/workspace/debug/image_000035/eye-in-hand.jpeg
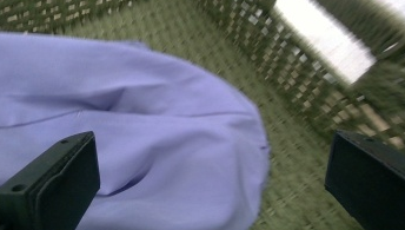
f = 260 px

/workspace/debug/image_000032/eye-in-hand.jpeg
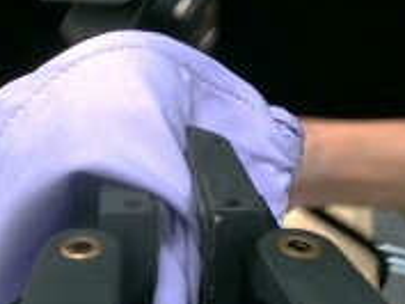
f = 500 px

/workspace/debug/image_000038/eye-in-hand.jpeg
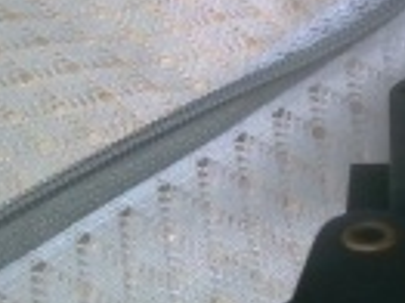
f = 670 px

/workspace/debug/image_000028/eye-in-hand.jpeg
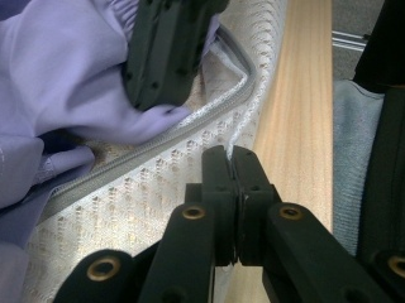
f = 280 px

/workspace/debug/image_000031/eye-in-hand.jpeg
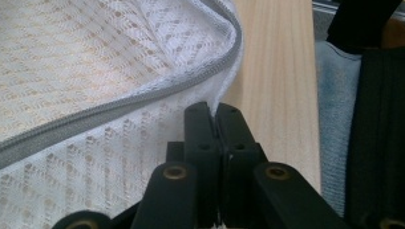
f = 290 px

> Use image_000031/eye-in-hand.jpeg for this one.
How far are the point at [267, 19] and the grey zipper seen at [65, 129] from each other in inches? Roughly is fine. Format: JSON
{"result_in": 4}
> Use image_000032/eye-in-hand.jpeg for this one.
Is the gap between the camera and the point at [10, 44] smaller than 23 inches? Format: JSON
{"result": false}
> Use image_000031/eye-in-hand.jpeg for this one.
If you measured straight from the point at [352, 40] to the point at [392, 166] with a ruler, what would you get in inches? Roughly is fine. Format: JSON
{"result_in": 12}
